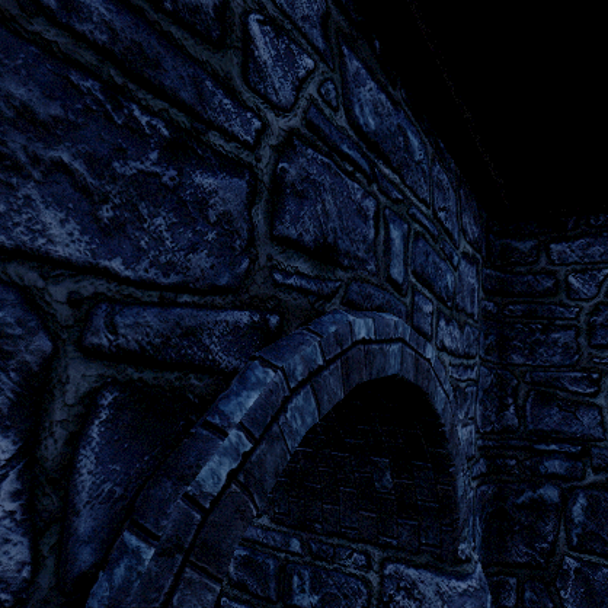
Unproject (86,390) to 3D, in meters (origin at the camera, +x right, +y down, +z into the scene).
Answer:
(-0.47, 0.19, 1.05)

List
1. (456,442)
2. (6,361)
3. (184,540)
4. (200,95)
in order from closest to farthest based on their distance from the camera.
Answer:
(6,361) → (184,540) → (200,95) → (456,442)

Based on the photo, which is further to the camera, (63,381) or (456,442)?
(456,442)

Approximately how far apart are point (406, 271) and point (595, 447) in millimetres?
3058

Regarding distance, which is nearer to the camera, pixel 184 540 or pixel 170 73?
pixel 184 540

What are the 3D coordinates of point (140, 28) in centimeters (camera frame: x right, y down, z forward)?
(-40, -68, 121)

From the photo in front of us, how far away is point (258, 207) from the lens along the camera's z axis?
1573 mm

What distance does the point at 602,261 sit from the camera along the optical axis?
14.5ft

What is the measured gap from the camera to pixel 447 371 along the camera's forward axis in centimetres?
341

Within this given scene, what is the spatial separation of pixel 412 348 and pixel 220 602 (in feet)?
11.3

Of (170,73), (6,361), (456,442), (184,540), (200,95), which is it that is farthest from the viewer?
(456,442)

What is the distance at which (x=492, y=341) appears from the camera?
4.62 meters

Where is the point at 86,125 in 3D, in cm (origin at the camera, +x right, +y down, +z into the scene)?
(-47, -39, 108)

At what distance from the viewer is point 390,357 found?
7.34 feet

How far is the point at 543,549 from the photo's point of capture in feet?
14.1

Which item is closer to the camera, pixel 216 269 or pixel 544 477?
pixel 216 269

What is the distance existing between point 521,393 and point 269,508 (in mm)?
2735

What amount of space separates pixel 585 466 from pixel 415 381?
9.55 feet

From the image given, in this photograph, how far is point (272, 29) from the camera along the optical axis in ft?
5.50

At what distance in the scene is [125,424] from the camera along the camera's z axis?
113cm

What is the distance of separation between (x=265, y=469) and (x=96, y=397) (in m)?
0.56

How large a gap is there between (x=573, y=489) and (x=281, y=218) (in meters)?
4.26

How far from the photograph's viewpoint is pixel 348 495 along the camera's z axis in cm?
375
